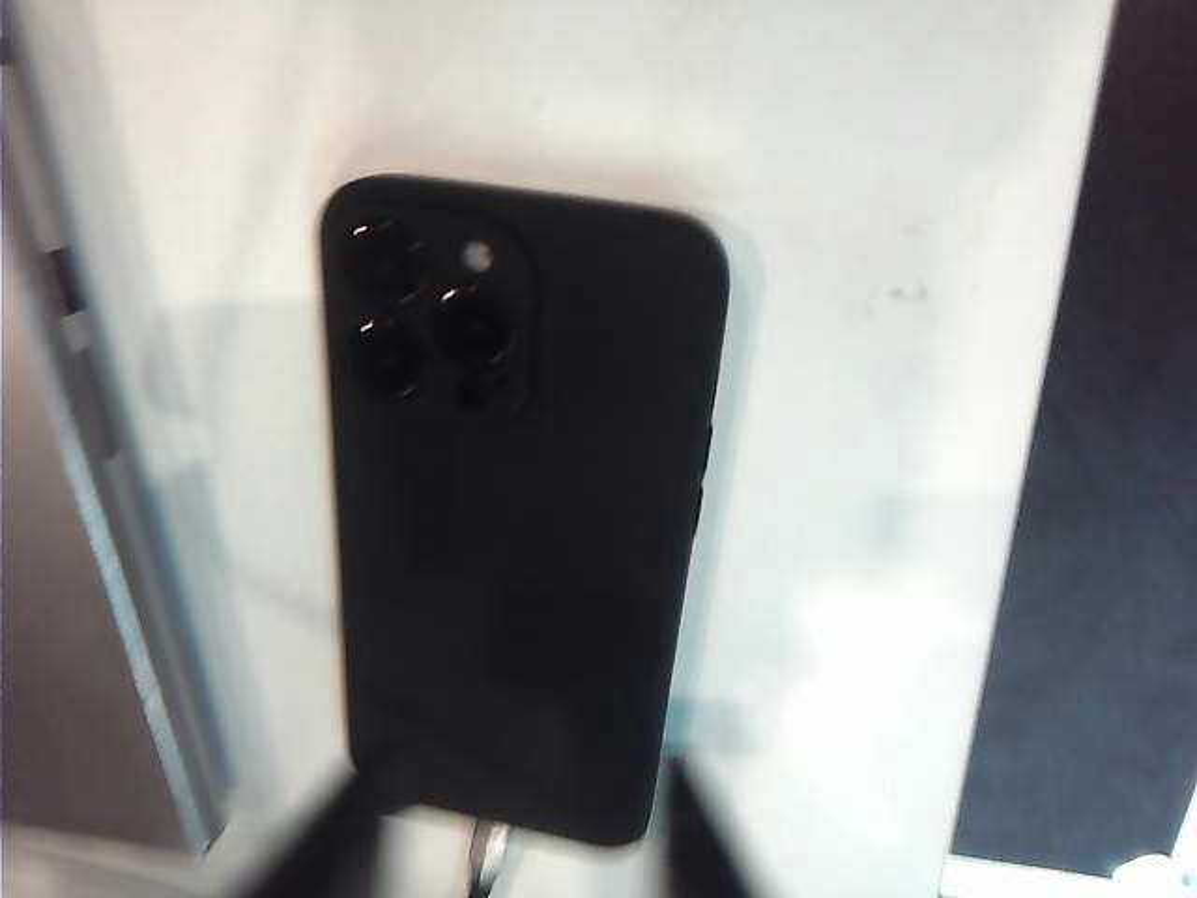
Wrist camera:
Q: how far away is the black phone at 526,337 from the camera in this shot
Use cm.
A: approx. 16.6 cm
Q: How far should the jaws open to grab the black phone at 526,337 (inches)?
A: approx. 3.0 in
